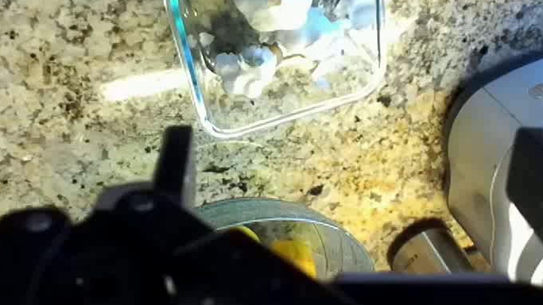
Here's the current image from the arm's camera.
- Is it the spot at pixel x=254, y=137 or the spot at pixel x=320, y=28 that's farther from the camera? Answer in a sentence.
- Of the two, the spot at pixel x=254, y=137 and the spot at pixel x=320, y=28, the farther is the spot at pixel x=254, y=137.
- Is it the spot at pixel x=133, y=72 or the spot at pixel x=499, y=115 that's farther from the camera? Answer in a sentence.
- Of the two, the spot at pixel x=133, y=72 and the spot at pixel x=499, y=115, the farther is the spot at pixel x=499, y=115.
- From the camera, how far is the spot at pixel x=171, y=92? Answer in a sentence.
- From the lens, the spot at pixel x=171, y=92 is about 51.9 centimetres away.
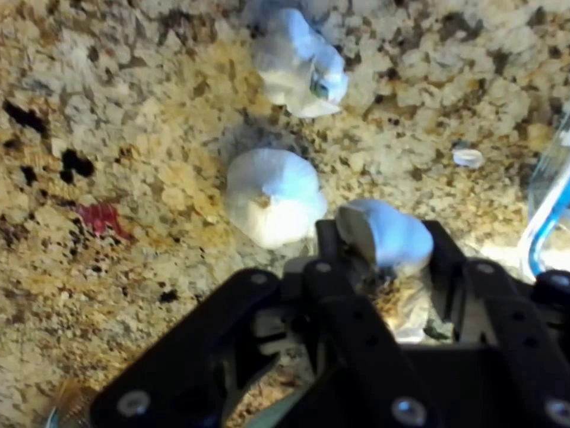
- Is it the spot at pixel x=523, y=111 or the spot at pixel x=148, y=409 that's farther from the camera? Answer in a sentence.
- Of the two, the spot at pixel x=523, y=111 and the spot at pixel x=148, y=409, the farther is the spot at pixel x=523, y=111.
- Is it the spot at pixel x=307, y=88 or the spot at pixel x=234, y=279 that's farther from the camera? Answer in a sentence.
- Of the two, the spot at pixel x=307, y=88 and the spot at pixel x=234, y=279, the farther is the spot at pixel x=307, y=88.
- From the camera, how far is the spot at pixel x=300, y=365? Answer in a sentence.
- From the lens, the spot at pixel x=300, y=365 is about 35.8 centimetres away.
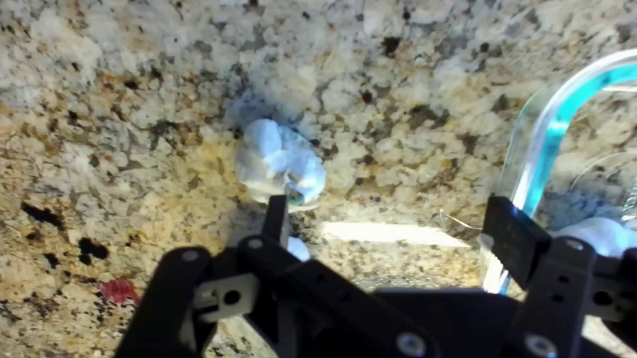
- Is it the spot at pixel x=84, y=321 or the spot at pixel x=111, y=138 that's farther from the camera? Answer in a sentence.
- Of the two, the spot at pixel x=84, y=321 and the spot at pixel x=111, y=138, the farther is the spot at pixel x=84, y=321.
- Is it the spot at pixel x=390, y=154 or the spot at pixel x=106, y=252 that's farther from the camera? Answer in a sentence.
- Of the two, the spot at pixel x=390, y=154 and the spot at pixel x=106, y=252, the farther is the spot at pixel x=106, y=252.
- From the camera, how far is the spot at pixel x=119, y=73? Answer in a sentence.
- From the lens, the spot at pixel x=119, y=73 is about 20.7 centimetres away.
